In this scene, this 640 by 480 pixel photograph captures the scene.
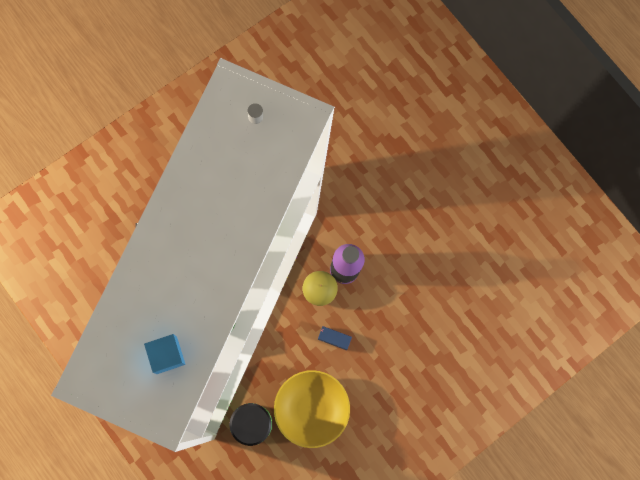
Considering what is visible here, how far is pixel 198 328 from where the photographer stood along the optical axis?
1033 mm

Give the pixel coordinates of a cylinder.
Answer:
(255, 113)

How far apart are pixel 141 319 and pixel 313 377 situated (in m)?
0.614

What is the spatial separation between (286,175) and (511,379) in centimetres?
76.9

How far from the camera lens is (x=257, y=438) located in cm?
147.1

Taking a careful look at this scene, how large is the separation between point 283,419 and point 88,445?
0.974 metres

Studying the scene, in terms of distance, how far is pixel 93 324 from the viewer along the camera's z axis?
3.374 ft

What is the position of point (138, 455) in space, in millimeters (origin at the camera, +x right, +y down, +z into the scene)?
(-339, 402, 1562)

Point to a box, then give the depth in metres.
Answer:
(334,338), 1.601 metres

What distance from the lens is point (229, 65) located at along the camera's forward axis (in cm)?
110.6

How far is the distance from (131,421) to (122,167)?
0.781 m

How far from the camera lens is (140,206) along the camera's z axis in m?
1.661

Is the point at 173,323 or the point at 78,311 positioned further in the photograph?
the point at 78,311

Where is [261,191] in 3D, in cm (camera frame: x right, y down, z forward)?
(-7.5, -6.2, 107.3)

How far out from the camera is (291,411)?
158.7cm

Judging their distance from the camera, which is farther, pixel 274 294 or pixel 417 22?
pixel 417 22

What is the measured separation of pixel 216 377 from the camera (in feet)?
4.280

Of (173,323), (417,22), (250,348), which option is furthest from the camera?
(417,22)

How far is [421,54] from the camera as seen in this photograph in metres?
1.755
